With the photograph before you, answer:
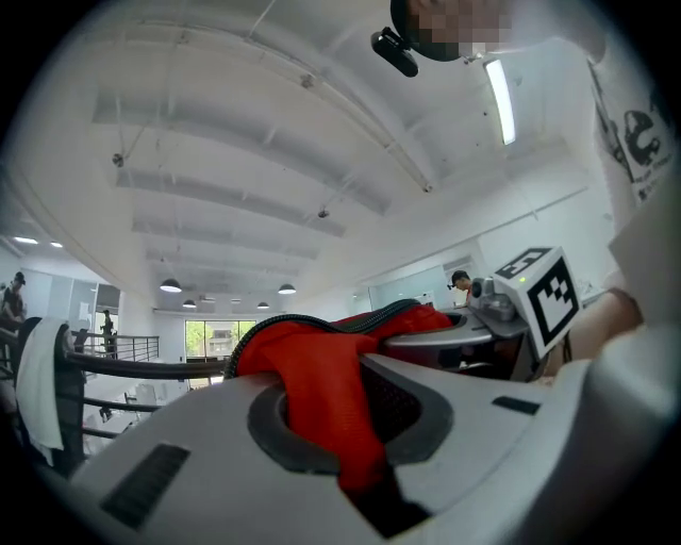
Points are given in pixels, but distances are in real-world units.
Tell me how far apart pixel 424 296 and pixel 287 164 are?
3.351m

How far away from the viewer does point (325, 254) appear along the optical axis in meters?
5.277

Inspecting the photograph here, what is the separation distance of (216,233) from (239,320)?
4.284m

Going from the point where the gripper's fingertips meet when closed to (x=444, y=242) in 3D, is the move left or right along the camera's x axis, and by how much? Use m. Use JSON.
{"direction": "right", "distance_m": 1.937}

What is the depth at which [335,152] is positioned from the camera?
2243mm

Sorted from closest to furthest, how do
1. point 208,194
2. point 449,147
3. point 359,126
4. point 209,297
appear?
point 359,126
point 449,147
point 208,194
point 209,297

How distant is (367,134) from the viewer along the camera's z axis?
1.747m

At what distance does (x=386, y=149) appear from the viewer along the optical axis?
6.433 ft

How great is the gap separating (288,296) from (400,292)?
4.737m

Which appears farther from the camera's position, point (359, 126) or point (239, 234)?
point (239, 234)

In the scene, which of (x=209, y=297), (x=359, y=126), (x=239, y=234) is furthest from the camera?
(x=209, y=297)

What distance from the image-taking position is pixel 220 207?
2.838 meters

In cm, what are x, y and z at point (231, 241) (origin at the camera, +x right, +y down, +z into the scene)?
(-310.4, -90.7, 388.2)

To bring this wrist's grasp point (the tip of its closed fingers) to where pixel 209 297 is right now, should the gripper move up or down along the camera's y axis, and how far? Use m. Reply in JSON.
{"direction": "down", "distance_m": 0.862}

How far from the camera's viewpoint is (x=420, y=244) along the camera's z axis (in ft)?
10.210

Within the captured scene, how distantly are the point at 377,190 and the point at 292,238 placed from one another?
2776 mm

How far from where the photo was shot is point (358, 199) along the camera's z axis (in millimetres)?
3155

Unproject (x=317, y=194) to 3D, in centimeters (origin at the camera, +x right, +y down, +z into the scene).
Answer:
(-54.7, -168.6, 317.0)

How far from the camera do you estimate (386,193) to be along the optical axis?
3.239 metres

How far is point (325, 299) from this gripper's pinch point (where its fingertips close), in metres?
5.330

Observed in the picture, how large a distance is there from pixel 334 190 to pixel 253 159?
152.3 centimetres

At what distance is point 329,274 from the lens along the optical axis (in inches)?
199.69

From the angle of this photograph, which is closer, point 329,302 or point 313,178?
point 313,178

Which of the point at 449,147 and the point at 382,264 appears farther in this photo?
the point at 382,264

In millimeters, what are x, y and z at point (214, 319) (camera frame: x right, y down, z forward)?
(-5401, 1935, 5528)

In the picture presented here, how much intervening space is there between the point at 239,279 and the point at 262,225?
3.051 m

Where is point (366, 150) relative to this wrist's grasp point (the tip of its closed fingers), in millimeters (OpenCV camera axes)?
(370, -2075, 2130)
